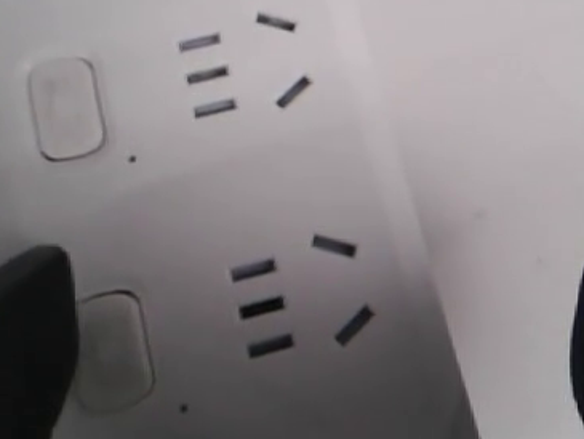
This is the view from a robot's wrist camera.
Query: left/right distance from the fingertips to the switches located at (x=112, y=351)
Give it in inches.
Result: 1.4 inches to the left
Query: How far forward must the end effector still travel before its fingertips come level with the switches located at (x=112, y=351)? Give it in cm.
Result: 1.1 centimetres
